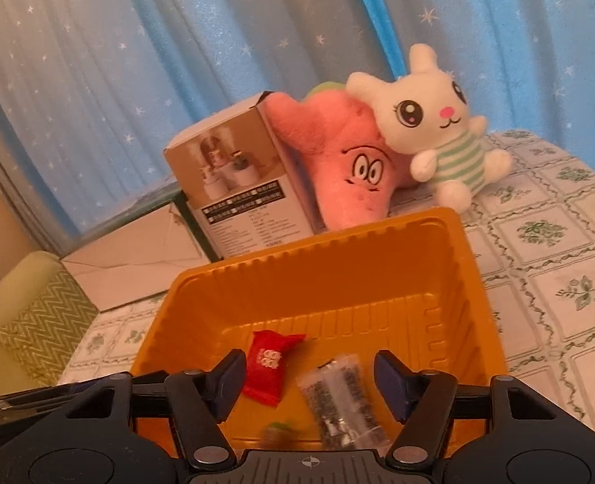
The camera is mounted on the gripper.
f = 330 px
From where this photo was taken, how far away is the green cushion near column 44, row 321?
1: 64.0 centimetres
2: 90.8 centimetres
2
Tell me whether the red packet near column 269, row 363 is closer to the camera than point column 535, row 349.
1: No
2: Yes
1
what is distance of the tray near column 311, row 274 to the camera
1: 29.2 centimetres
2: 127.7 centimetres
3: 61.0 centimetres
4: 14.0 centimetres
1
